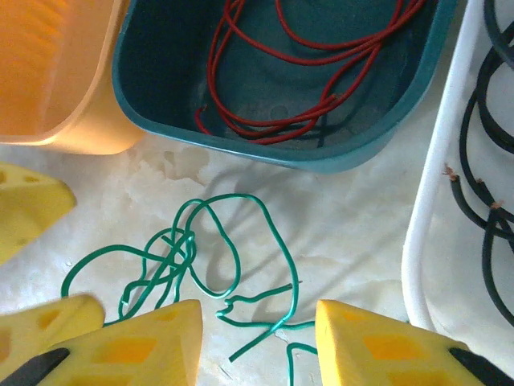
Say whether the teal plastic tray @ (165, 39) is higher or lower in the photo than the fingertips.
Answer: higher
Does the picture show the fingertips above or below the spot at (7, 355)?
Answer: above
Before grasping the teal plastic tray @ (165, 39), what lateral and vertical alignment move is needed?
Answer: left by 5.8 cm, up by 7.5 cm
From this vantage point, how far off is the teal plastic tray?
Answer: 19.8 cm
